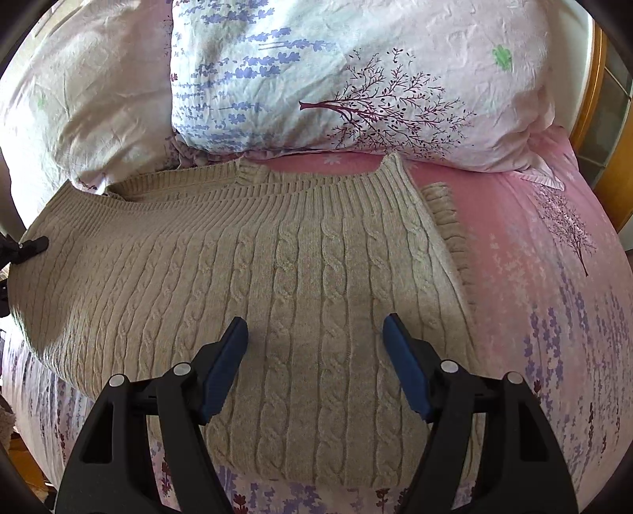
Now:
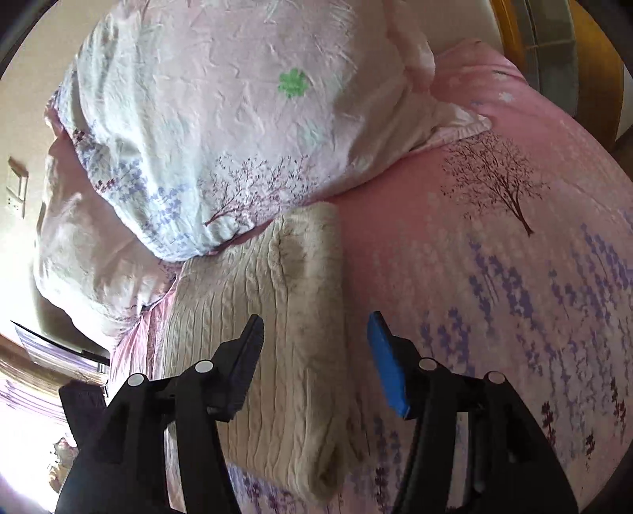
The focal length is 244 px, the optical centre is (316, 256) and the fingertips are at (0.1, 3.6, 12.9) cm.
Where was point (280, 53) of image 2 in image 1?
[506, 33]
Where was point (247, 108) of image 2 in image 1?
[463, 39]
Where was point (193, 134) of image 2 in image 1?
[393, 10]
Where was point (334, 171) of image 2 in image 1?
[480, 143]
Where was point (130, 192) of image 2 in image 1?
[226, 16]
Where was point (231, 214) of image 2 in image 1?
[347, 113]
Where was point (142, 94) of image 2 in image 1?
out of view
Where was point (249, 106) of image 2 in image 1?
[465, 39]
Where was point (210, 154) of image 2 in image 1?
[395, 39]
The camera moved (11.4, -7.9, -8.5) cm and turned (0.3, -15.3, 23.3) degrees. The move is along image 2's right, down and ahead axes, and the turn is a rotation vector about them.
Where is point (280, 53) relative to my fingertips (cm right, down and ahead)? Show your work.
Same point in image 1: (506, 33)
Lens distortion: too large to triangulate
Estimated depth ≈ 13.4 cm
Right of the camera ≈ -2.7 cm
Down from the camera ≈ -15.2 cm
Offset = (right, down, depth) − fingertips = (-2.7, -15.2, 13.4) − (0.1, 3.6, 12.9) = (-2.8, -18.8, 0.5) cm
Is that point where the fingertips would close? no
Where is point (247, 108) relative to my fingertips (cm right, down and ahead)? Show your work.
Same point in image 1: (463, 39)
Lens distortion: too large to triangulate
Estimated depth ≈ 16.2 cm
Right of the camera ≈ -5.4 cm
Down from the camera ≈ -11.8 cm
Offset = (right, down, depth) − fingertips = (-5.4, -11.8, 16.2) − (0.1, 3.6, 12.9) = (-5.5, -15.4, 3.3) cm
Is that point where the fingertips would close? no
